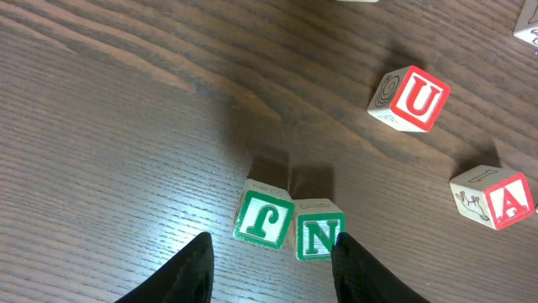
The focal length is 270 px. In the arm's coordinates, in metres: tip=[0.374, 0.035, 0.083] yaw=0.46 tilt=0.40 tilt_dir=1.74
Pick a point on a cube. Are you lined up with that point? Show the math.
Cube: pixel (264, 213)
Going straight down, the gripper lands at: (255, 203)
Offset right in the image ~ 0.005 m
Offset up in the image ~ -0.006 m
Image right, in the arm's axes = (cos(yaw), sin(yaw)) = (cos(0.46), sin(0.46)) = (0.896, 0.444)
Image up, in the arm's axes = (-sin(yaw), cos(yaw)) = (-0.444, 0.896)
Move = offset right * image right + offset up * image up = 0.005 * (0.896, 0.444) + (-0.006) * (-0.444, 0.896) = (0.007, -0.003) m
Goal = tip + move = (0.374, 0.035) + (0.007, -0.003) = (0.381, 0.032) m
Distance to move = sqrt(0.007**2 + (-0.003)**2) = 0.008 m
Lined up (within 0.02 m)? 0.008 < 0.02, so yes
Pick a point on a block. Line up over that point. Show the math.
Block: pixel (412, 95)
Going straight down, the gripper lands at: (255, 203)
Offset right in the image ~ 0.092 m
Offset up in the image ~ 0.064 m
Image right, in the arm's axes = (cos(yaw), sin(yaw)) = (cos(0.46), sin(0.46)) = (0.896, 0.444)
Image up, in the arm's axes = (-sin(yaw), cos(yaw)) = (-0.444, 0.896)
Move = offset right * image right + offset up * image up = 0.092 * (0.896, 0.444) + 0.064 * (-0.444, 0.896) = (0.054, 0.098) m
Goal = tip + move = (0.374, 0.035) + (0.054, 0.098) = (0.428, 0.133) m
Distance to move = sqrt(0.054**2 + 0.098**2) = 0.112 m
Lined up already (within 0.02 m)? 0.112 >= 0.02, so no
